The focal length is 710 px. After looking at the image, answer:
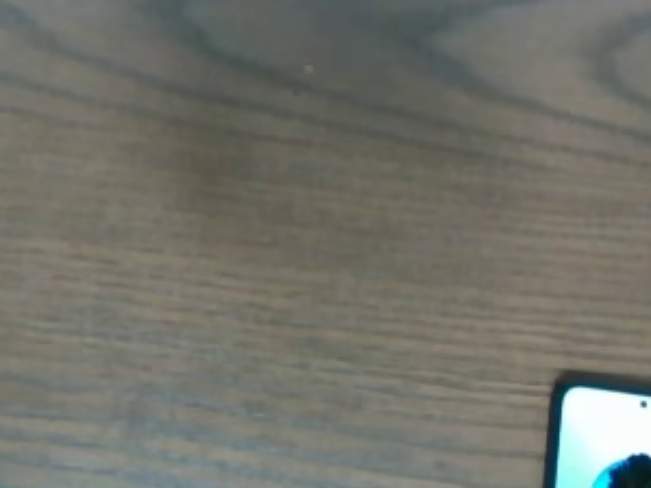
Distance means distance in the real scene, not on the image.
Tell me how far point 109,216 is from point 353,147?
0.109 metres

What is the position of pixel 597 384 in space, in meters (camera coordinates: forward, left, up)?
(0.311, -0.118, -0.061)

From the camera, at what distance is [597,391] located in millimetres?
301

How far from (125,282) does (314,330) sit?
0.081m

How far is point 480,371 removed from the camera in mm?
304

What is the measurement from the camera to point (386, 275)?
305mm

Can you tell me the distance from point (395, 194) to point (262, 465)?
0.417 feet

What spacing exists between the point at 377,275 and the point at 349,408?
0.057 meters

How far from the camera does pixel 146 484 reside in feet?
0.906

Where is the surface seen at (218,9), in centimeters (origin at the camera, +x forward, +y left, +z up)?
(31.5, 4.8, 10.5)

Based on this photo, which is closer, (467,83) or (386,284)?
(386,284)

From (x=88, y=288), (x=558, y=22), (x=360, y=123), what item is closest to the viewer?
(x=88, y=288)

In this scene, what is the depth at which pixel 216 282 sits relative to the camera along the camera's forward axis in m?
0.294

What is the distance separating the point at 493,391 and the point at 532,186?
0.093m

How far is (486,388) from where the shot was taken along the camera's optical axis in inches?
11.94

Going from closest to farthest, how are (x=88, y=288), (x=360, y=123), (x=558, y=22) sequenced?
(x=88, y=288) < (x=360, y=123) < (x=558, y=22)

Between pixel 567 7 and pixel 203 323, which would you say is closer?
pixel 203 323

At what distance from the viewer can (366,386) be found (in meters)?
0.296

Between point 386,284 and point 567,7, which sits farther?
point 567,7

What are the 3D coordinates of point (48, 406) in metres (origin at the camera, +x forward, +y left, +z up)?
(0.276, 0.110, -0.064)

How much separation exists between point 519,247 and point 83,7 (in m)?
0.219

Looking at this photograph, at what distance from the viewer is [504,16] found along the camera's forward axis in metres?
0.336

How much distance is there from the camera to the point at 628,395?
30.2 cm
